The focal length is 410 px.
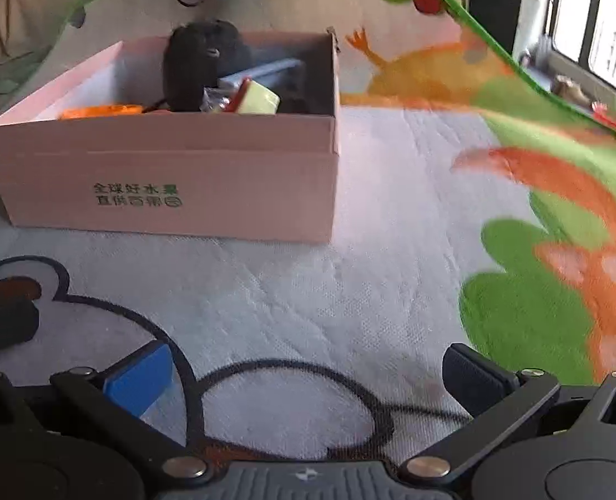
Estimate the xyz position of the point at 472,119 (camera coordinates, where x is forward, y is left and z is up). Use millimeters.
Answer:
(343, -150, 119)

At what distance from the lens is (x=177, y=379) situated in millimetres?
144

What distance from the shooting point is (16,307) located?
141 mm

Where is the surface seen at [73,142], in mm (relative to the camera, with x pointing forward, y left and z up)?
(170, 112, 51)

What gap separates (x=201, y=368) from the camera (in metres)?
0.149

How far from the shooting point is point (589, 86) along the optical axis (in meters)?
2.227

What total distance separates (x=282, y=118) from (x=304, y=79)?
0.154m

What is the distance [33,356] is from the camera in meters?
0.144

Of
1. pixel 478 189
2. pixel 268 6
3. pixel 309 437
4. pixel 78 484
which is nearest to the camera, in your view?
pixel 78 484

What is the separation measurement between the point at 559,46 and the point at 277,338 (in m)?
3.761

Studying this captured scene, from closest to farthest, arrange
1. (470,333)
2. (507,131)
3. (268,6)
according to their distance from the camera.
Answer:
(470,333) → (507,131) → (268,6)

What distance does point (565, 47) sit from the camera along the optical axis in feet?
8.623

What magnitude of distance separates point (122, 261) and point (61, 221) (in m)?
0.054

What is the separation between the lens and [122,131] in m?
0.167

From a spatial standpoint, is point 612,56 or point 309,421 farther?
point 612,56

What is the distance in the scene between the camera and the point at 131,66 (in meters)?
0.322

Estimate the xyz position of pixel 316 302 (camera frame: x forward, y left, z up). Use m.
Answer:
(0.177, -0.003, -0.023)

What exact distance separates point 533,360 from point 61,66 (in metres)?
0.863

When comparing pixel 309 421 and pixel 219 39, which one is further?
pixel 219 39

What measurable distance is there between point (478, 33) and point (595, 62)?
9.255ft

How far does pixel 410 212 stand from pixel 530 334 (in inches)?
3.90

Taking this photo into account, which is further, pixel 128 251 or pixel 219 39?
pixel 219 39

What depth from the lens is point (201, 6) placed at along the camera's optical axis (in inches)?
22.09
